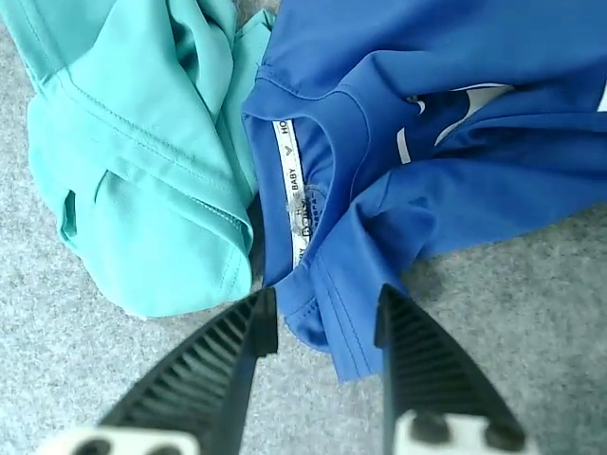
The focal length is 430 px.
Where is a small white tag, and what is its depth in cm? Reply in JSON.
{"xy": [300, 220], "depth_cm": 23.0}
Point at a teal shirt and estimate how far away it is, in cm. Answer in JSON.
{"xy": [142, 161], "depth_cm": 22.0}
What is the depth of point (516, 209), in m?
0.206
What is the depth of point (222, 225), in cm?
23.0
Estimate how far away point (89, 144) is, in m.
0.223
